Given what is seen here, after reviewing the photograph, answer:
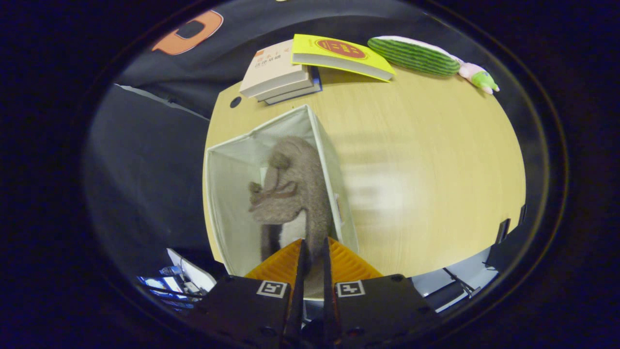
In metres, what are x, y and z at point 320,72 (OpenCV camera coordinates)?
(0.018, -0.393, 0.390)

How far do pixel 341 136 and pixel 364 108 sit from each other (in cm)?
10.7

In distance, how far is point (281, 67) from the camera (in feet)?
0.91

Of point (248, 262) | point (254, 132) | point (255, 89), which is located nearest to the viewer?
point (254, 132)

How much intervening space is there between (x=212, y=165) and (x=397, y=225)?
0.37 metres

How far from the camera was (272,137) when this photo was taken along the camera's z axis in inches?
9.07

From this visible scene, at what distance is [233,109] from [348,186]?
19.78 inches

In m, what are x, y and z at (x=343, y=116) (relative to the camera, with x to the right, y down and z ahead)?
(0.067, -0.177, 0.349)

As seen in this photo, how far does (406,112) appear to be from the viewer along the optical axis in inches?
12.03

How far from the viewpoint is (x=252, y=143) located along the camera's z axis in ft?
0.76

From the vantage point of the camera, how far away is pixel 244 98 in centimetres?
46.4

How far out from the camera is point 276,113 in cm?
40.5

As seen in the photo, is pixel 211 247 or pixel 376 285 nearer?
pixel 376 285

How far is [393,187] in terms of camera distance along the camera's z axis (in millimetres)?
297

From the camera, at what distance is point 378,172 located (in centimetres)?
31.1

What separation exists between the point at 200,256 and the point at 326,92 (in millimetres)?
1088

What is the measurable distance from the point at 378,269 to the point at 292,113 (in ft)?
1.23

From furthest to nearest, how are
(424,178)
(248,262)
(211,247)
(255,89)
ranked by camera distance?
(211,247)
(255,89)
(424,178)
(248,262)

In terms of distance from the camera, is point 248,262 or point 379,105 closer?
point 248,262

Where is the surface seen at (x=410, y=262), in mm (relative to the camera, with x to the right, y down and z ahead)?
(210, 206, 258)

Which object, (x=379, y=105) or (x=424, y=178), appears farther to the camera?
(x=379, y=105)

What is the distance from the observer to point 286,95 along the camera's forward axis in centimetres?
37.5

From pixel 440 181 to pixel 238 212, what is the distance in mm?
419
